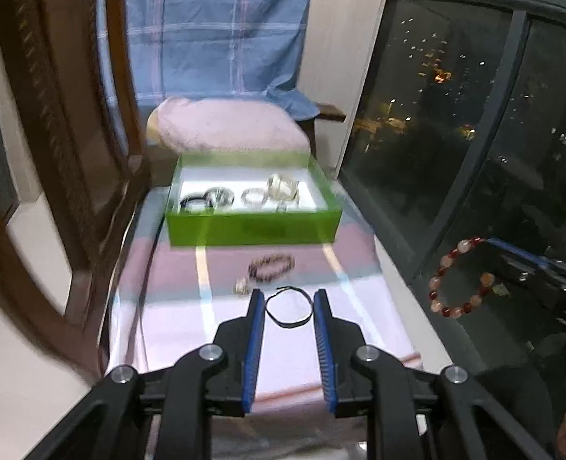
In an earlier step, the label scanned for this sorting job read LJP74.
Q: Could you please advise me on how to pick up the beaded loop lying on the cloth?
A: Grip it gently by a few beads and lift it slowly, so that its string isn't strained.
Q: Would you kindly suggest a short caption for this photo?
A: Sorting bracelets by the window.
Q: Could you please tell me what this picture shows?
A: It shows a dark two-fingered gripper by a thin dark ring, above a striped cloth with a beaded loop and a green-sided box of ring-shaped items, with a pink cushion behind and dark glass to the right.
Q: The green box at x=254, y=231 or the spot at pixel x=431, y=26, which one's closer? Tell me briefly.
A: The closer one is the green box at x=254, y=231.
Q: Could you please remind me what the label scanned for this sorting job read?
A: The scanned label read LJP74.
